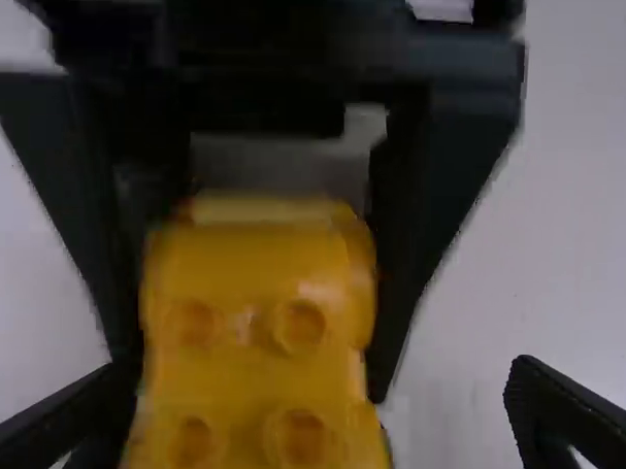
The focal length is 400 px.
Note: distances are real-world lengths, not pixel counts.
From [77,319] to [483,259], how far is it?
13.4 centimetres

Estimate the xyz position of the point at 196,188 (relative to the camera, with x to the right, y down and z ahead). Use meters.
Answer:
(-0.040, -0.016, 0.139)

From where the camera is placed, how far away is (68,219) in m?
0.083

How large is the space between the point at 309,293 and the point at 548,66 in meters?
0.173

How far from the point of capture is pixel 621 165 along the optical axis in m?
0.164

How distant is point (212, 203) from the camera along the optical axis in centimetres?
9.4

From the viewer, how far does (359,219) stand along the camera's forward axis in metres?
0.099

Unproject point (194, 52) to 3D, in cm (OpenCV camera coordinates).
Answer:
(-2.2, -3.4, 7.4)

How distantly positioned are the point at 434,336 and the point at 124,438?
0.302 ft

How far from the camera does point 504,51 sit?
0.072 meters

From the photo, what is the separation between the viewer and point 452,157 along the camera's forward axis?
0.077 meters

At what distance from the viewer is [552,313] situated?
0.138 metres

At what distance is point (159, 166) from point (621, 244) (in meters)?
0.166

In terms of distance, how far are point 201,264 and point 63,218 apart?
1.24 inches

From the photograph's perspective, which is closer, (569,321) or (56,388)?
(56,388)

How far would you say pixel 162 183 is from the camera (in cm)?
10.9

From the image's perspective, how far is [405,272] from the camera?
0.288 feet

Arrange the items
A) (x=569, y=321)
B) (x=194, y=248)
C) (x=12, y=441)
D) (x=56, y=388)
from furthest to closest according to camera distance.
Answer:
(x=569, y=321) → (x=56, y=388) → (x=194, y=248) → (x=12, y=441)

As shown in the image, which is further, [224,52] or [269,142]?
[269,142]

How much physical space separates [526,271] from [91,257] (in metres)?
0.136

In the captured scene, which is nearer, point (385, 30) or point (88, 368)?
point (385, 30)

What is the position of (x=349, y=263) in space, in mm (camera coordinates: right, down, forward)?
(7, 6, 83)

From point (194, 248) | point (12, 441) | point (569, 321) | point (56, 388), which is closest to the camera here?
point (12, 441)
